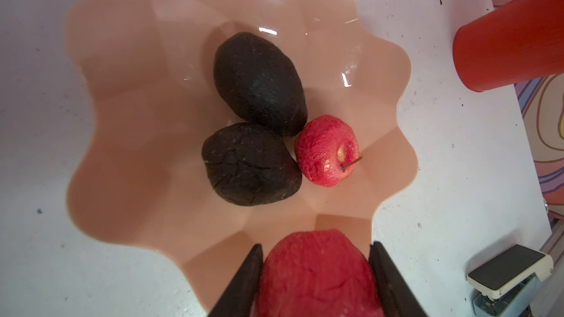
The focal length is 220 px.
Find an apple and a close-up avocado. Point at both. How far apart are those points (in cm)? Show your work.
Apple: pixel (325, 145), depth ~ 17.2 cm
Close-up avocado: pixel (256, 77), depth ~ 15.5 cm
Gap across the image ~ 6.8 cm
Depth gap = 17.2 - 15.5 = 1.7 cm
Total distance = sqrt(gap across the image**2 + depth gap**2) = sqrt(6.8**2 + 1.7**2) = 7.0 cm
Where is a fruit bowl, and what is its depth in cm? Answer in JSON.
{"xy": [144, 44], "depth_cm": 14.3}
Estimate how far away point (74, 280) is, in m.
0.156
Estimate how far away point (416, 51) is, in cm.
31.1
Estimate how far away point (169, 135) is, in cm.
16.1
